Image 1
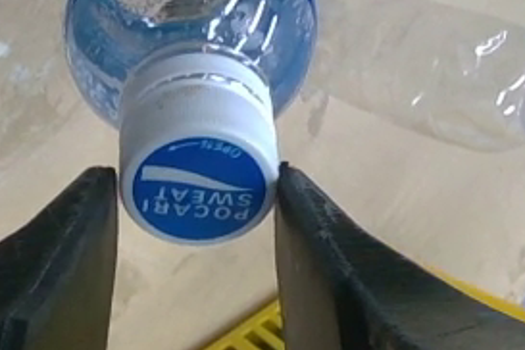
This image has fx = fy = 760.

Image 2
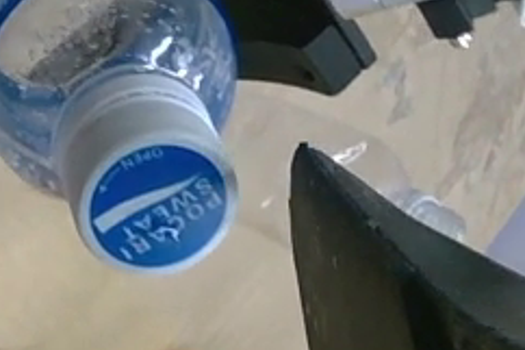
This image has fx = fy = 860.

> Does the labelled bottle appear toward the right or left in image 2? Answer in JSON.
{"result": "left"}
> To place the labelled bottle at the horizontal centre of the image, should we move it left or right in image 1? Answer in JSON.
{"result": "left"}
